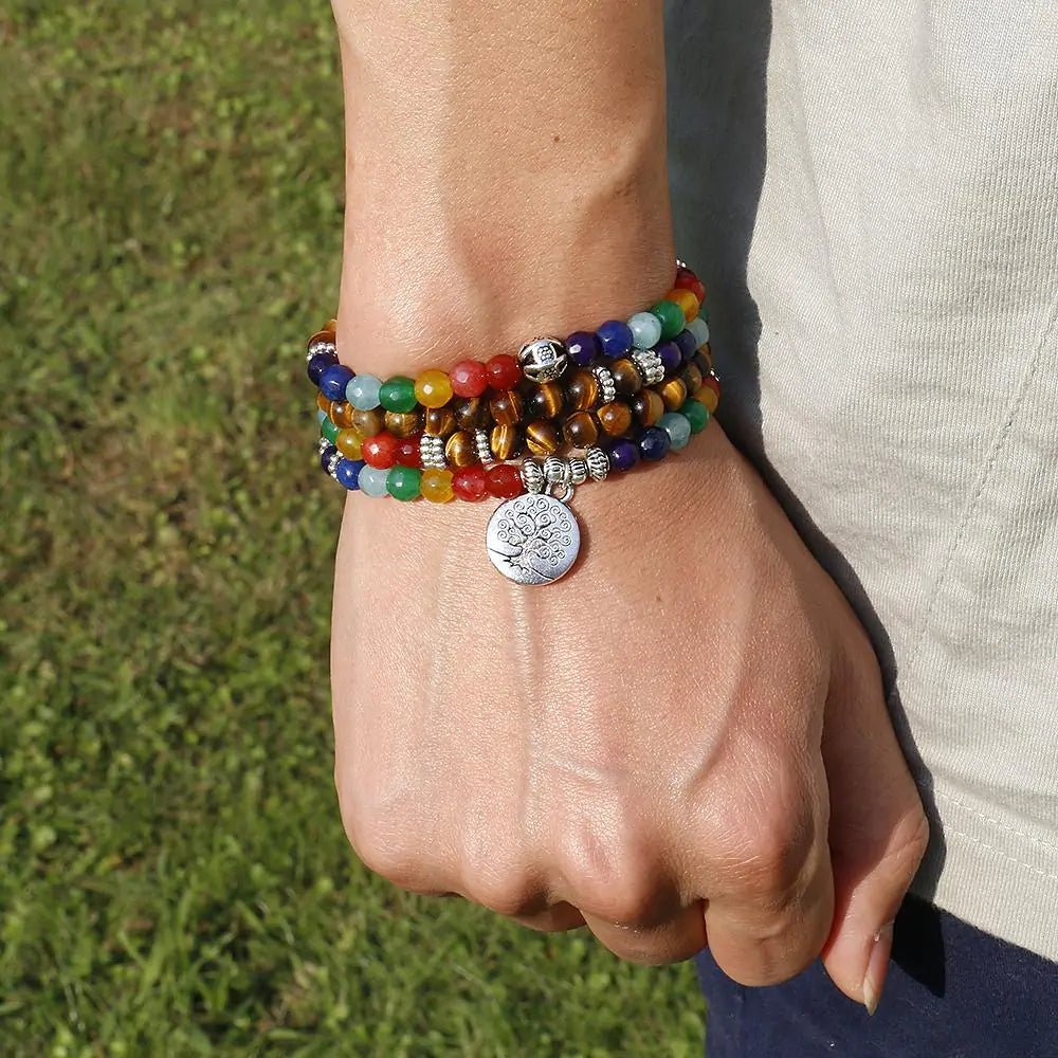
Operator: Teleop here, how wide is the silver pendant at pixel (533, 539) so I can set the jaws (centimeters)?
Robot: About 1.6 cm
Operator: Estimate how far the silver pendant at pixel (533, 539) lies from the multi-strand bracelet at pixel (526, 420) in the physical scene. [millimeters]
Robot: About 22 mm
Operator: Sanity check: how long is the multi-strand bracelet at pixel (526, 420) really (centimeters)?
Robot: About 6.9 cm
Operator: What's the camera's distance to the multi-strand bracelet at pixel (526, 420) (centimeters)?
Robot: About 31.1 cm
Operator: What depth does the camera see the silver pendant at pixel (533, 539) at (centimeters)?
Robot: About 30.3 cm
